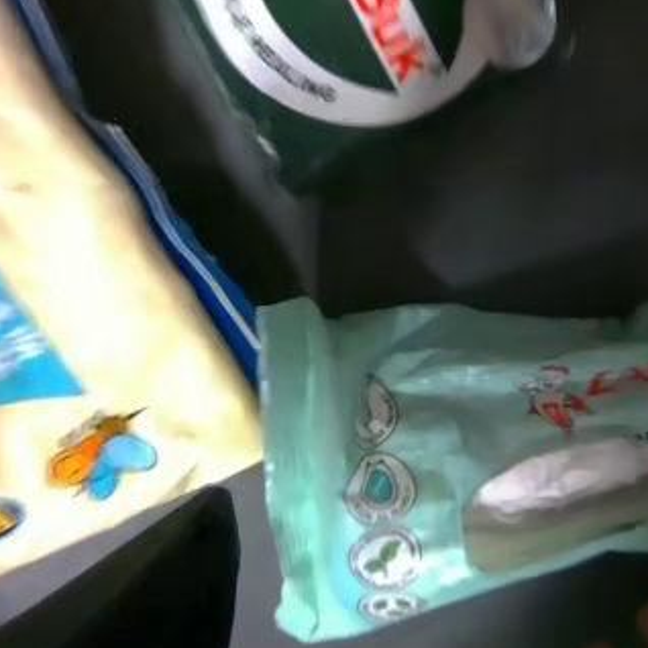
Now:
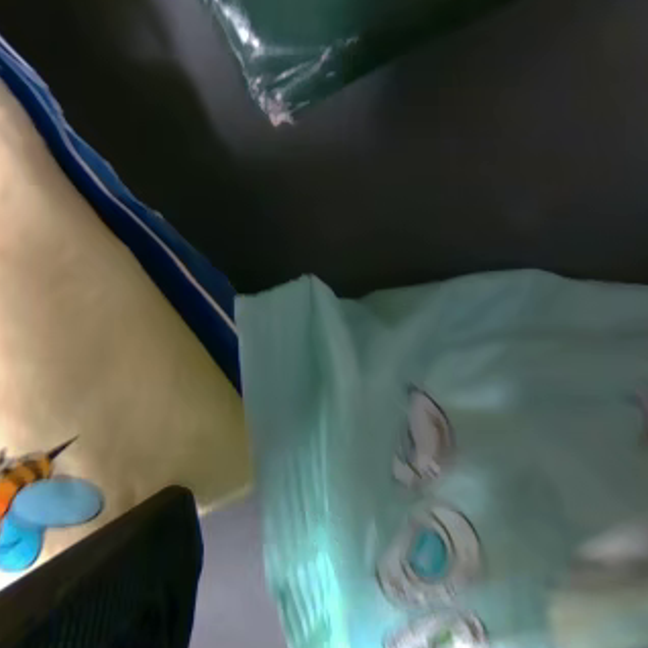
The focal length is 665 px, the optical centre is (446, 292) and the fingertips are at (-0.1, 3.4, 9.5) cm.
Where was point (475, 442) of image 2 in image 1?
[412, 413]
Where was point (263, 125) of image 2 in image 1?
[277, 206]
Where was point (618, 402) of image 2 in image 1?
[511, 388]
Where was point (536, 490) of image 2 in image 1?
[453, 445]
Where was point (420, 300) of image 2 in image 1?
[378, 321]
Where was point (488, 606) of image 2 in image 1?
[420, 526]
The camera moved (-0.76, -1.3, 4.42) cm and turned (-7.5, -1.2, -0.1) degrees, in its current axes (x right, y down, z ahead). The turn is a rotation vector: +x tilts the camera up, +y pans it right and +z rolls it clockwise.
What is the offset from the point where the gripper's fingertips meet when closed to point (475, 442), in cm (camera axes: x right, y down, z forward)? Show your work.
In image 1: (412, 413)
Lens distortion: small
Without the rotation = (412, 413) rotated by (7.5, 1.2, 0.1) degrees = (426, 325)
Parallax in y = 325 - 442 = -117 px
Pixels from centre = 325 - 292 = 33 px
Depth = (focal length * move down - pixels from centre * move ahead) / parallax = (665 * (-1.3) - 33 * 4.42) / (-117) = (-864.5 - 145.86) / (-117) = -1010.36 / (-117) = 8.6 cm
Right of the camera = (x - centre x) * depth / focal length = (475 - 446) * 8.6 / 665 = 0.4 cm
Down from the camera = (y - centre y) * depth / focal length = (442 - 292) * 8.6 / 665 = 1.9 cm
From the fingertips = (right, down, depth) - fingertips = (0.4, 1.9, 8.6) - (-0.1, 3.4, 9.5) = (0.5, -1.5, -0.9) cm
Between the fingers? maybe
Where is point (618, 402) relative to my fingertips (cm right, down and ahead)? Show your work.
In image 1: (511, 388)
Lens distortion: small
Without the rotation = (511, 388) rotated by (7.5, 1.2, 0.1) degrees = (524, 301)
Parallax in y = 301 - 402 = -101 px
Pixels from centre = 301 - 292 = 9 px
Depth = (focal length * move down - pixels from centre * move ahead) / parallax = (665 * (-1.3) - 9 * 4.42) / (-101) = (-864.5 - 39.78) / (-101) = -904.28 / (-101) = 9.0 cm
Right of the camera = (x - centre x) * depth / focal length = (618 - 446) * 9.0 / 665 = 2.3 cm
Down from the camera = (y - centre y) * depth / focal length = (402 - 292) * 9.0 / 665 = 1.5 cm
From the fingertips = (right, down, depth) - fingertips = (2.3, 1.5, 9.0) - (-0.1, 3.4, 9.5) = (2.4, -1.9, -0.5) cm
Between the fingers? no
